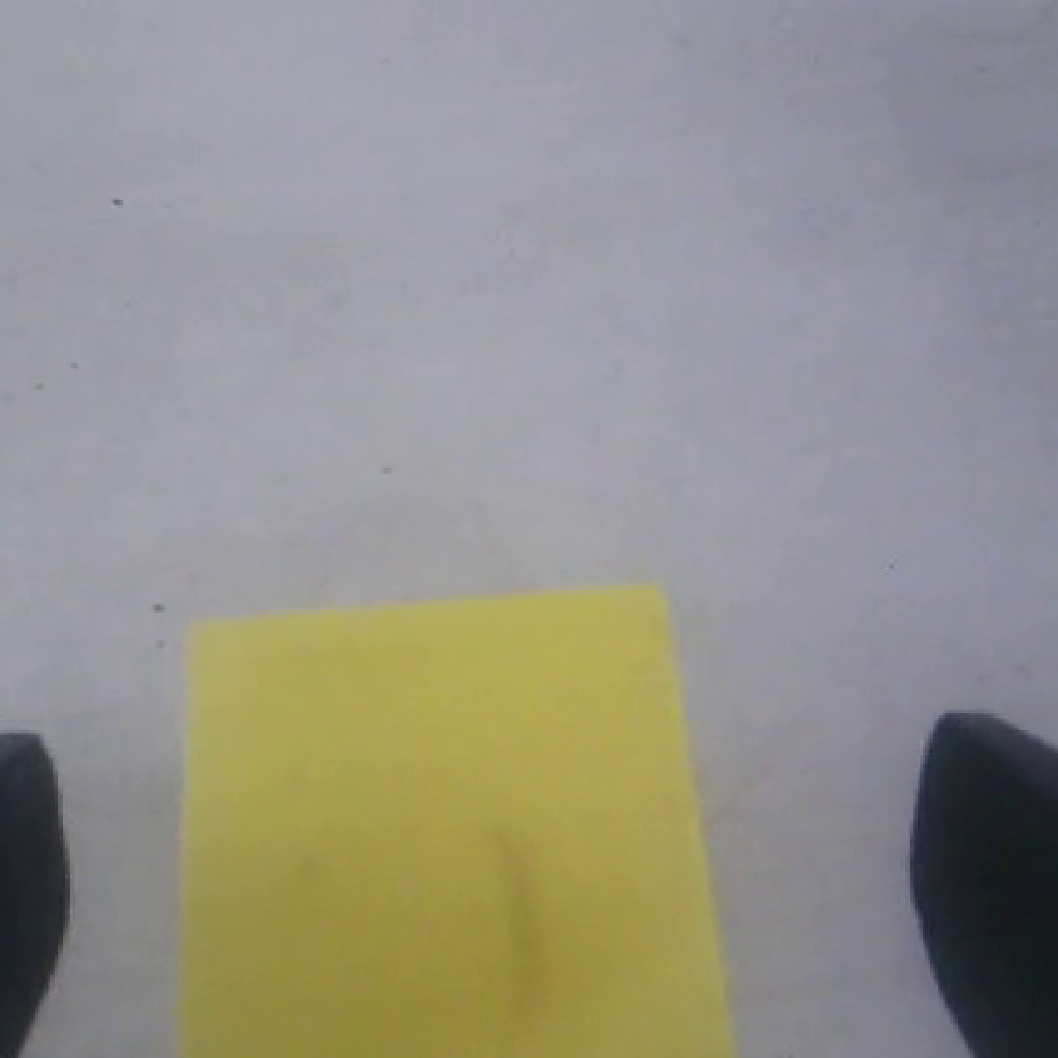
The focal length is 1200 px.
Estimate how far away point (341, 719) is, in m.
0.145
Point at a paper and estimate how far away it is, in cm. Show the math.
Pixel: (451, 939)
Opposite edges: (183, 894), (704, 850)
Apparent size = √((704 - 183)² + (894 - 850)²) = 523 px
True size ≈ 5.9 cm
Depth = focal length · true size / apparent size = 1200 · 5.9 / 523 = 13.5 cm
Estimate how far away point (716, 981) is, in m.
0.131
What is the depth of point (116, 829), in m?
0.200
